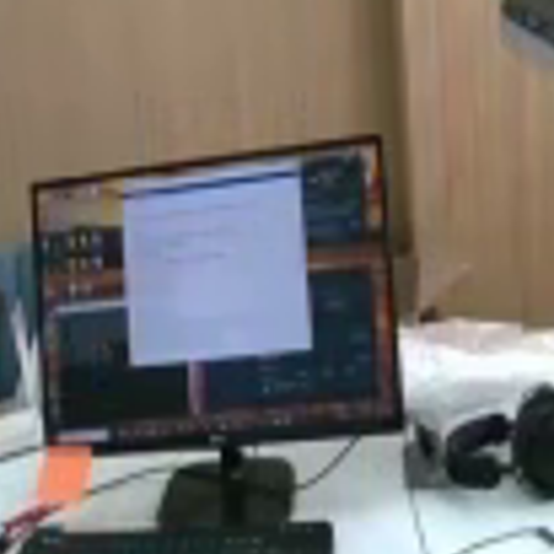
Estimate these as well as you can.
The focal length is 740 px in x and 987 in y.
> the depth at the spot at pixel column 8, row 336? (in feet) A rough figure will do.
8 ft
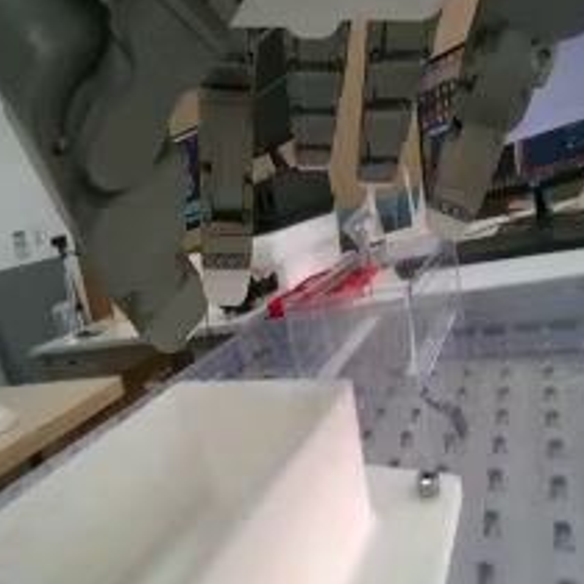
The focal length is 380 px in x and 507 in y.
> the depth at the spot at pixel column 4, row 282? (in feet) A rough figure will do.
9 ft
